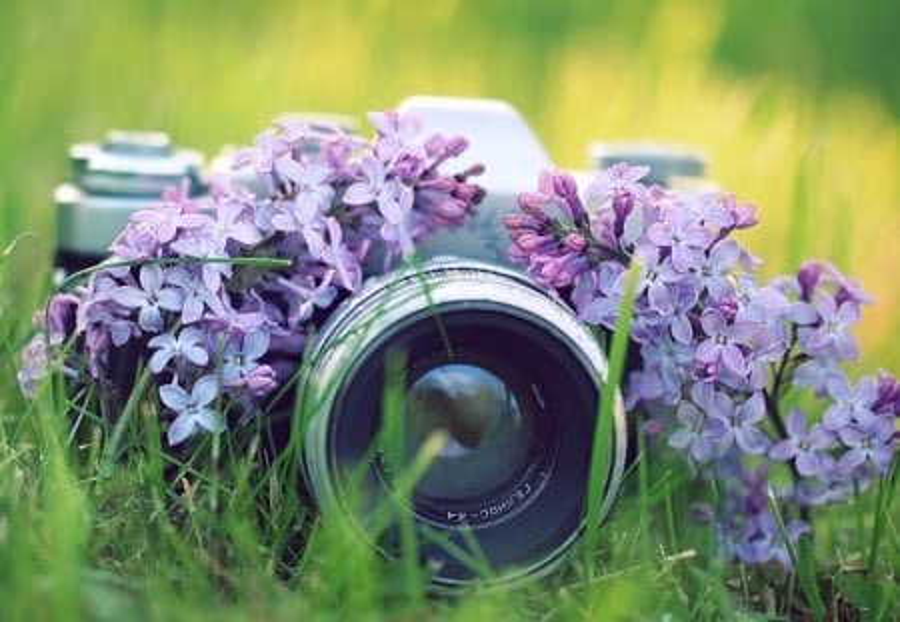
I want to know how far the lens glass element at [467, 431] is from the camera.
Somewhere near 45.8cm.
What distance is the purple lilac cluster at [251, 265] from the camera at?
46.1cm.
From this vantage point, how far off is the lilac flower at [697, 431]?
It's about 46.6cm away.
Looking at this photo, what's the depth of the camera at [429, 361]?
Depth: 45.8cm.
